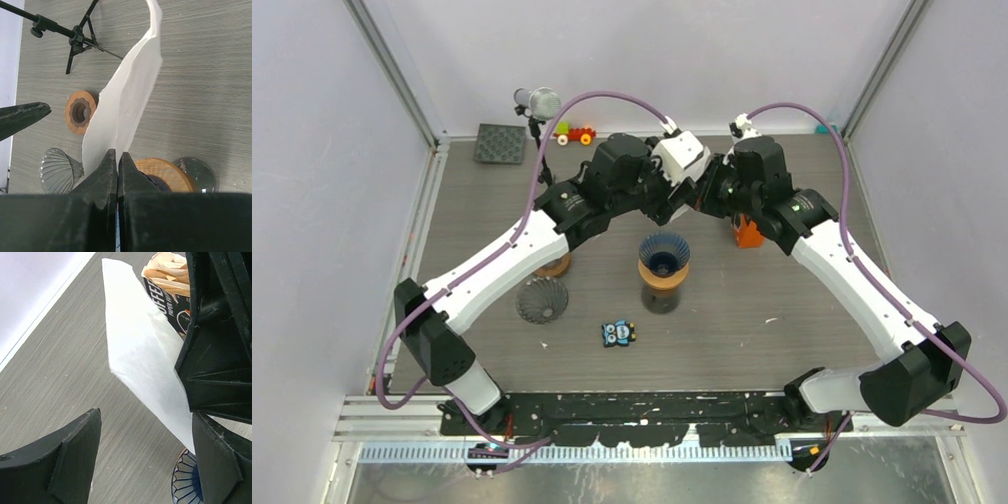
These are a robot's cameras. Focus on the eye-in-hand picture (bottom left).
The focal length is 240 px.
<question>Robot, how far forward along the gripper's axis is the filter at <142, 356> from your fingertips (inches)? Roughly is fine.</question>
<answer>~1 in.</answer>
